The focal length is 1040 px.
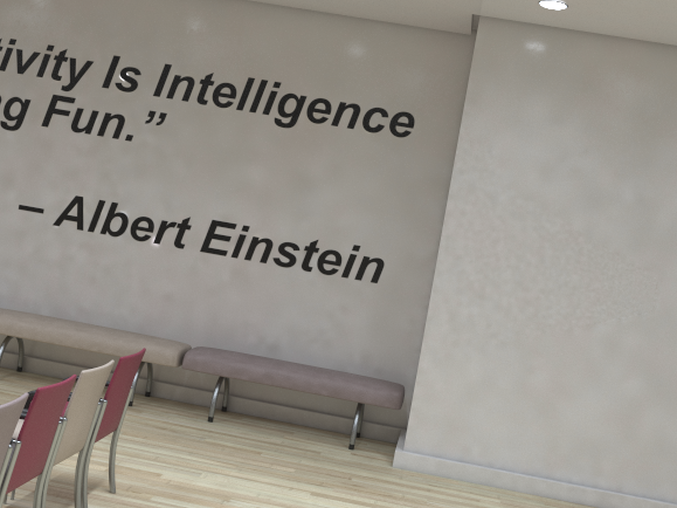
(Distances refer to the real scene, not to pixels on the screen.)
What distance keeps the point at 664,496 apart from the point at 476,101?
10.9 ft

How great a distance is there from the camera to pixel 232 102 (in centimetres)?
897

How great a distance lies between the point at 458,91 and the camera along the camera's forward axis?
344 inches

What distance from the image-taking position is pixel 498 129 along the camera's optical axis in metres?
7.87

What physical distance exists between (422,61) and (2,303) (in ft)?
14.0

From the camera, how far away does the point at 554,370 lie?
309 inches

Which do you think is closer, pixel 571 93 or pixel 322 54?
pixel 571 93

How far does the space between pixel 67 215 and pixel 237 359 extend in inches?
82.1

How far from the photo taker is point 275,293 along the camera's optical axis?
896cm

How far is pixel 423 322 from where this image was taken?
347 inches

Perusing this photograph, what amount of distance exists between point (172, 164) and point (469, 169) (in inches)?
106

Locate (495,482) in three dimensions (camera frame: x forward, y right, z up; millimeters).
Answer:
(7878, 1195, -1741)

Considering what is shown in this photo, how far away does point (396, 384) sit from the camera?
8.57 m

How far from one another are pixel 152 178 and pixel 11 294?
164 centimetres

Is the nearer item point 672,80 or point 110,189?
point 672,80

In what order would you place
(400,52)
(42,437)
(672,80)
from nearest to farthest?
(42,437) < (672,80) < (400,52)

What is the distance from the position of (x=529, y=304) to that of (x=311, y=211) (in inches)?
83.3

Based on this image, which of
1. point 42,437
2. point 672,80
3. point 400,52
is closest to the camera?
point 42,437

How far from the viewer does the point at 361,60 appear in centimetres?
882

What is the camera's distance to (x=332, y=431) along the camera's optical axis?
8.88m

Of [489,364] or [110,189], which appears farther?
[110,189]

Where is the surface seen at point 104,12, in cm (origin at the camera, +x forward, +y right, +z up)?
(908, -204, 210)

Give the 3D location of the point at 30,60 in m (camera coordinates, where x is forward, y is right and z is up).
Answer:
(9.17, -2.70, 1.70)
